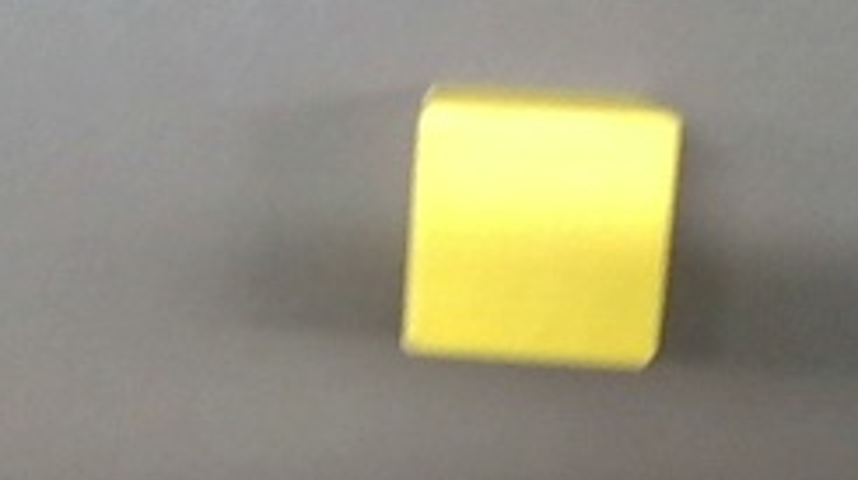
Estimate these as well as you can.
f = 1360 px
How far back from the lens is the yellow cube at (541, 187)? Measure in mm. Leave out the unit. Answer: 263
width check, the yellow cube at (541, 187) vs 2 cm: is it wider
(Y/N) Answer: Y
